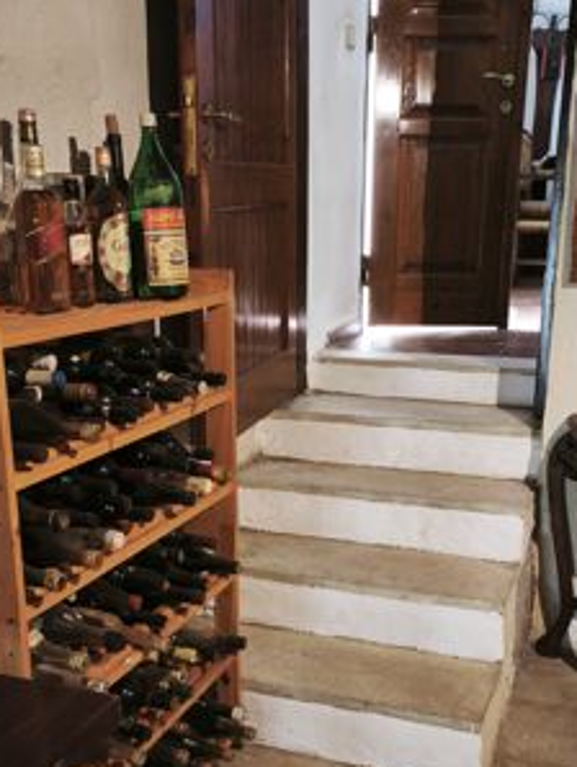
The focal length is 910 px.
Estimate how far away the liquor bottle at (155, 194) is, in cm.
184.6
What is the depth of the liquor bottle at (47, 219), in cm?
154.6
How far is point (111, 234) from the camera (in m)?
1.724
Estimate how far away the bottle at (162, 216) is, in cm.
184.6
